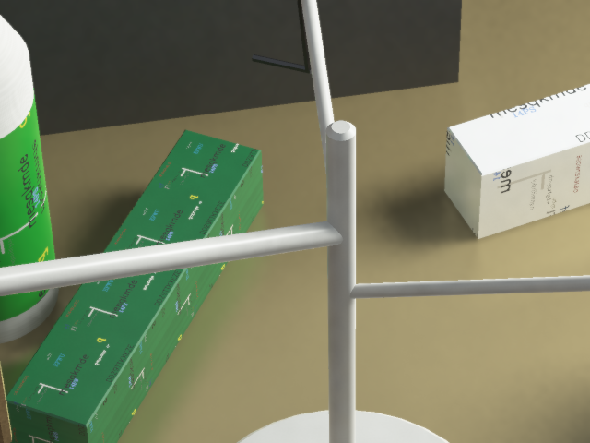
distance from the box seen at column 138, row 312 to the point at column 104, row 27 is roughly 17 cm
Looking through the camera, the point at column 306, row 234 is about 85 cm away.
The direct distance between the point at column 55, row 149 and the point at column 532, row 170 works out to 25 cm.
The box seen at column 138, row 312 lies at roughly 105 cm from the camera.
The straight-line distance between the point at column 306, row 234 and the point at column 42, row 438 is 23 cm.
Looking through the camera, the point at column 281, row 85 is about 120 cm away.
Weighing the point at column 42, row 438 against the point at column 63, row 130 for camera distance, the nearer is the point at column 42, row 438.
